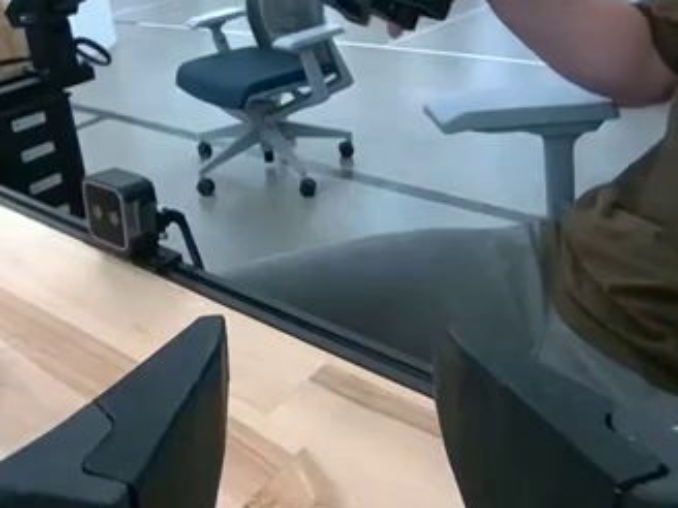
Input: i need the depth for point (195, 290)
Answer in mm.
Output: Roughly 421mm from the viewpoint.
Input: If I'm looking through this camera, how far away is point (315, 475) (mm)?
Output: 277mm.
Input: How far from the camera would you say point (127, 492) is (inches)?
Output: Maybe 2.2in.
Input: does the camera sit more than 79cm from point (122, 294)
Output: no
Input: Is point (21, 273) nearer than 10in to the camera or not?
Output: no
